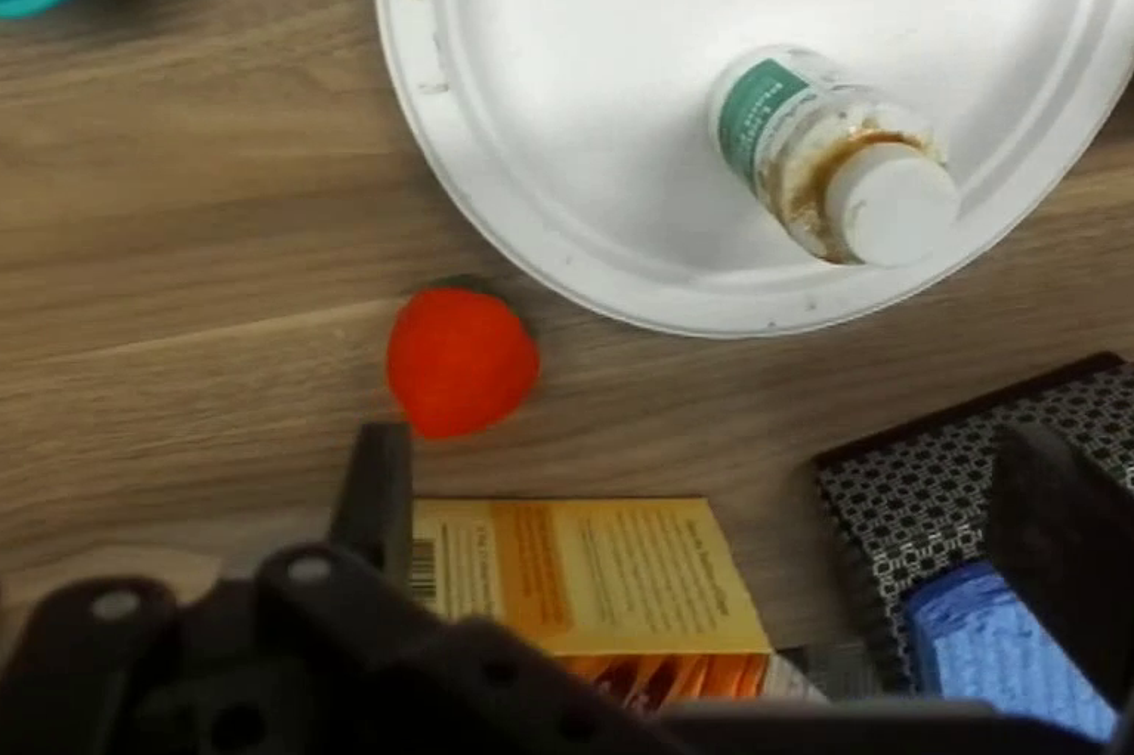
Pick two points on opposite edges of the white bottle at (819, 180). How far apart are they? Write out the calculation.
True size ≈ 3.8 cm
Edge pixels: (788, 232), (874, 89)
Size in pixels = sqrt((874 - 788)^2 + (232 - 89)^2) = 167 px
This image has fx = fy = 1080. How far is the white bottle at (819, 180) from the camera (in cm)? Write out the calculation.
Depth = focal length * true size / size in pixels = 1080 * 3.8 / 167 = 24.6 cm
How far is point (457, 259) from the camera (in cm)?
34.2
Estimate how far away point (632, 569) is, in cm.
34.3
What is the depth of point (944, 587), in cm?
32.0
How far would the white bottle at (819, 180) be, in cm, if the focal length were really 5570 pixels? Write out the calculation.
Depth = focal length * true size / size in pixels = 5570 * 3.8 / 167 = 126.7 cm
